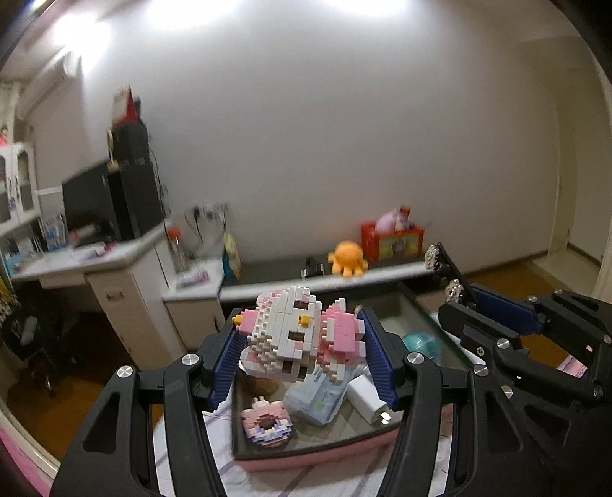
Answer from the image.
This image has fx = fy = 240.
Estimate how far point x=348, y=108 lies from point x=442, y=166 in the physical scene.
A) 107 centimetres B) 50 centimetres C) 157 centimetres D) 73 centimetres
D
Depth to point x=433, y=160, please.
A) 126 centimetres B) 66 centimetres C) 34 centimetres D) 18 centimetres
A
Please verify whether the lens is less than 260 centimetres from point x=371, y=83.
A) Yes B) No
A
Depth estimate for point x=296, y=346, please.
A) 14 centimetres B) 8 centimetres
B
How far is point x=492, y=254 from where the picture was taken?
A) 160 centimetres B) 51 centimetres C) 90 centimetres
A
